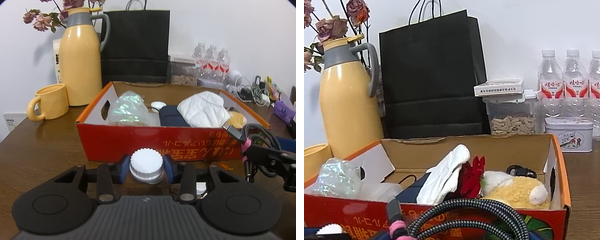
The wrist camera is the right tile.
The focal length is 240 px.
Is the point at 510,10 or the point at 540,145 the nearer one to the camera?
the point at 540,145

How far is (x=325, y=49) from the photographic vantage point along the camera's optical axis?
0.512 meters

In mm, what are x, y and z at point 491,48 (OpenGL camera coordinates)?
(100, 195, -629)

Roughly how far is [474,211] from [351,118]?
42.9 centimetres

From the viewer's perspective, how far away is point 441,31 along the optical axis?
1.799ft

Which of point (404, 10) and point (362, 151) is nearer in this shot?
point (362, 151)

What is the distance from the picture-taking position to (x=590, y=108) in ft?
1.728

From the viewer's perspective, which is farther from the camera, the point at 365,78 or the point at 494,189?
the point at 365,78

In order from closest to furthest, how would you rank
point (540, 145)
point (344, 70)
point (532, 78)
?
1. point (540, 145)
2. point (344, 70)
3. point (532, 78)

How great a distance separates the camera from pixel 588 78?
20.88 inches

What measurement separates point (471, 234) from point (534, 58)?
523 millimetres

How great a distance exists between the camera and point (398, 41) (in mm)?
600

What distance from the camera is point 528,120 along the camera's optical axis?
505 mm

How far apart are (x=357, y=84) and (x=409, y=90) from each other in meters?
0.138

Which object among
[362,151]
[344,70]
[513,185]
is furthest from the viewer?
[344,70]

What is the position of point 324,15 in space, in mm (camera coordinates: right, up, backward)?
(-470, 424, -773)

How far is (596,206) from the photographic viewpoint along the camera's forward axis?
10.48 inches

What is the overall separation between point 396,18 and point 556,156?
62.4cm

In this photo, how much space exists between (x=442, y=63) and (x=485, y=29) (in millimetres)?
167

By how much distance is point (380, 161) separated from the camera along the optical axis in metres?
0.453

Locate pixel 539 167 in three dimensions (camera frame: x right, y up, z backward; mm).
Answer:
(146, -74, -383)

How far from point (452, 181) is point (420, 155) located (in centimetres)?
24.0

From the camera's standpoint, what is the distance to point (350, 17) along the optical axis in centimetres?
53.9
